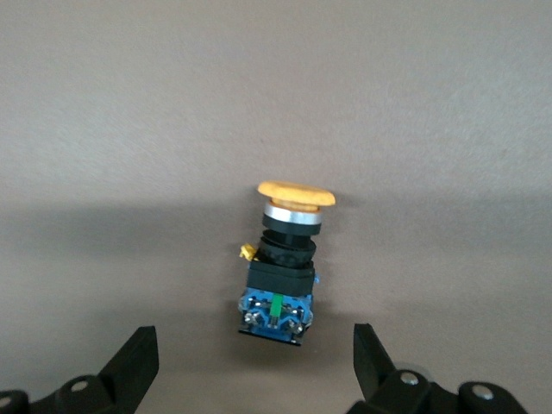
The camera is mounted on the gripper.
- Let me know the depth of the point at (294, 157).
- approx. 18.0 cm
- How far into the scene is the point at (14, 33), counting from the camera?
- approx. 18.8 cm
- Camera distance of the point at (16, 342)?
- approx. 20.4 cm
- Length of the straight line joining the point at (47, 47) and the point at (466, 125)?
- approx. 23.5 cm
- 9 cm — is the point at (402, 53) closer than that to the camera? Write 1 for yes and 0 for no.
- 0
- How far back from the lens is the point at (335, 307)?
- approx. 18.5 cm
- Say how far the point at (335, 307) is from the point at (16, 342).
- approx. 19.6 cm
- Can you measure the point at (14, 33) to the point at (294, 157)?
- approx. 17.4 cm
